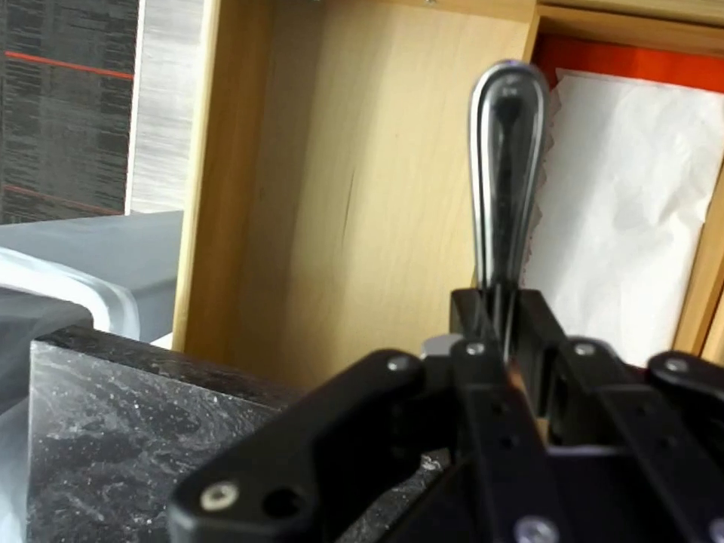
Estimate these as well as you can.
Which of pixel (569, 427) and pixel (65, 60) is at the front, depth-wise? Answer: Looks like pixel (569, 427).
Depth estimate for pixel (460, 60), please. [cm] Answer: It's 41.3 centimeters away.
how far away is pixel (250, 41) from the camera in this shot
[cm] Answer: The depth is 41.8 centimeters.
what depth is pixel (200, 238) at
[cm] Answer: It's roughly 41.7 centimeters from the lens.
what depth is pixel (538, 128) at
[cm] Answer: Its depth is about 14.8 centimeters.
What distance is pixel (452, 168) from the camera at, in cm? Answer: It's about 43.0 centimeters away.
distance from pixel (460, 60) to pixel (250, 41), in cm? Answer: My estimate is 15.7 centimeters.
